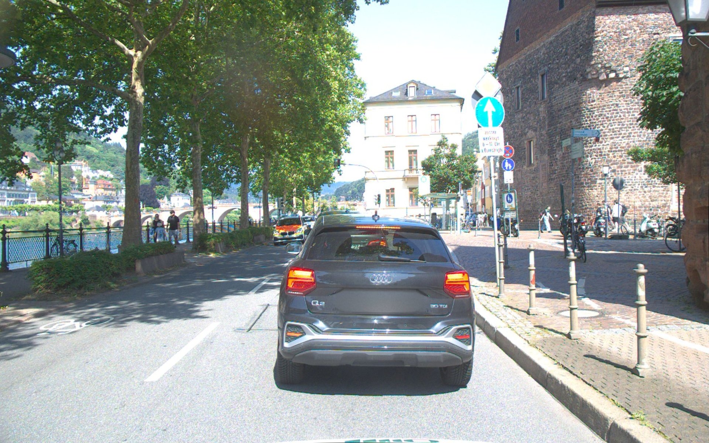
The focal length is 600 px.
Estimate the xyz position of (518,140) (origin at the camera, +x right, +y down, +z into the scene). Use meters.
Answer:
(13.60, -6.37, 51.26)

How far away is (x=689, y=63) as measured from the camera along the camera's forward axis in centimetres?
797

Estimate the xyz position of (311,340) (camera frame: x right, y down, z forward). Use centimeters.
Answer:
(-40, 95, 485)

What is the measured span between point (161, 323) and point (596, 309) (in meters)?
6.24

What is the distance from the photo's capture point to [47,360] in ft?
22.4

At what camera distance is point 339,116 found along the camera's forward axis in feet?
126

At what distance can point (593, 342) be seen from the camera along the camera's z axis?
6.24 m

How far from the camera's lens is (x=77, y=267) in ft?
40.7

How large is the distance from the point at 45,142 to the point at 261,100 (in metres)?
14.7

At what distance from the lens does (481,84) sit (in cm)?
1107

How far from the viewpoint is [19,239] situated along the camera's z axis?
1798cm

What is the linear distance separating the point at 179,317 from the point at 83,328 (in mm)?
1360

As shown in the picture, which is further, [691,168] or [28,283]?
[28,283]

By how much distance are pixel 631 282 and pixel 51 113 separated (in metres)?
20.8

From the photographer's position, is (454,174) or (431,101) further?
(431,101)

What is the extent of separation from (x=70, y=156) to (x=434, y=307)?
21495 millimetres

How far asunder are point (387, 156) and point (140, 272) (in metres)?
53.9

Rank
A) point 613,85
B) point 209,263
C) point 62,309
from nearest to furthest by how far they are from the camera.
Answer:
point 62,309
point 209,263
point 613,85

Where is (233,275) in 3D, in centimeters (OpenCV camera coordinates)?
(-334, 145, 1572)

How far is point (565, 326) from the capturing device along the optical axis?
23.2ft

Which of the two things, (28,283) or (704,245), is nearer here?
(704,245)

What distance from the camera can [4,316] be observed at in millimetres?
9788

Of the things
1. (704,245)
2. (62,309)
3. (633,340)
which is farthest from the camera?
(62,309)
